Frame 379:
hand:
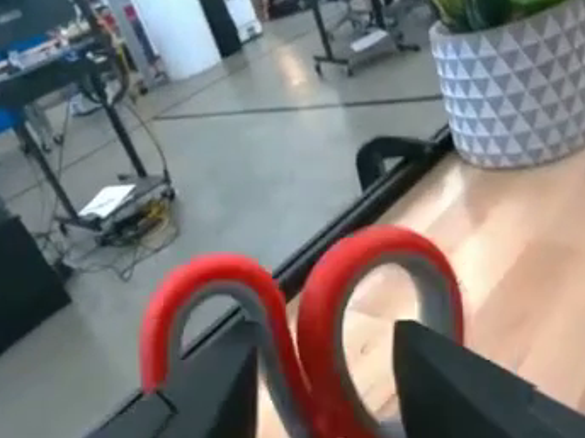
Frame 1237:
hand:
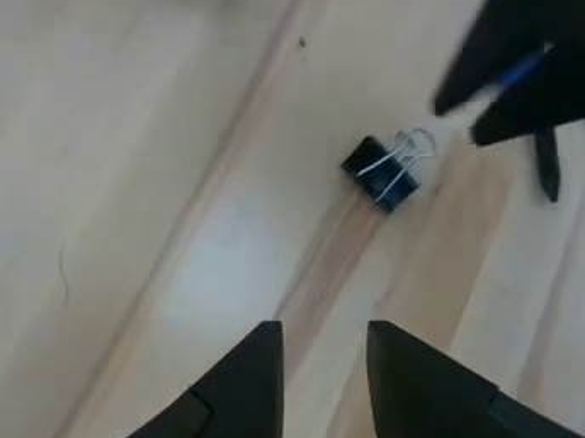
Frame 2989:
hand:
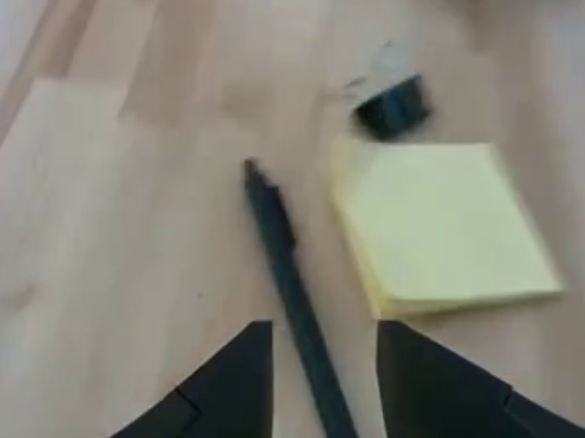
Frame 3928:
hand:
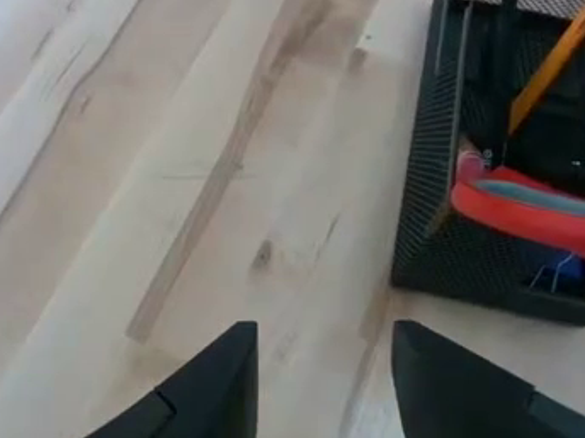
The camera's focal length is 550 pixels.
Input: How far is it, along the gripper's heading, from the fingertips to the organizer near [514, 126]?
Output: around 6.8 inches
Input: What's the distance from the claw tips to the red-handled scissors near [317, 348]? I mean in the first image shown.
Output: around 0.3 inches
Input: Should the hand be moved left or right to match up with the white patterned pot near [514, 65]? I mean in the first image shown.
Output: right
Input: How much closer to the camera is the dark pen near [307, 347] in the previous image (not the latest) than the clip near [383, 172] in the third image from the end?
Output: 2.6 inches
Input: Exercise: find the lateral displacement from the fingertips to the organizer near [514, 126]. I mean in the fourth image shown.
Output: 4.1 inches to the right
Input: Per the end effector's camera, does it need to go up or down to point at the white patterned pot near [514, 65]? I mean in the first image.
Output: up
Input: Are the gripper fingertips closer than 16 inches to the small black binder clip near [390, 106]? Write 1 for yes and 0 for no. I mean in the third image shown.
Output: 1
